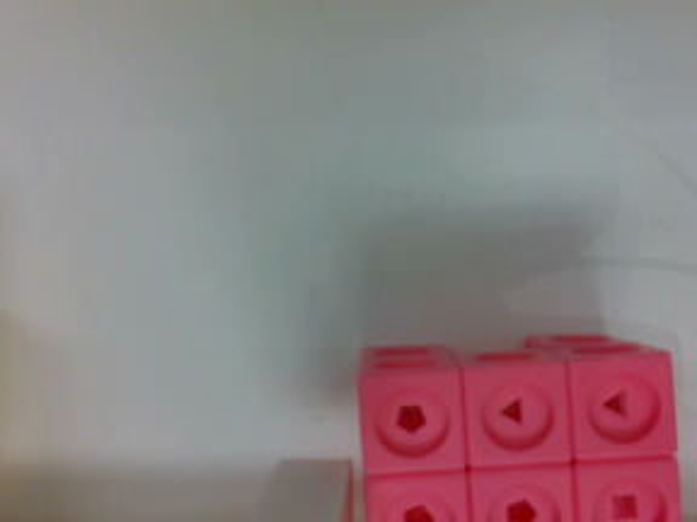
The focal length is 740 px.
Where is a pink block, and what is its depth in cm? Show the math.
Pixel: (628, 501)
Edges: (576, 515), (678, 507)
Apparent span = √((678 − 576)² + (515 − 507)²) = 102 px
True span ≈ 1.9 cm
Distance from the camera = focal length × true span / apparent span = 740 × 1.9 / 102 = 13.8 cm
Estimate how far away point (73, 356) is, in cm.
17.3
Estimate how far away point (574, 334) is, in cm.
17.4
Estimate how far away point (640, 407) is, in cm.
14.0
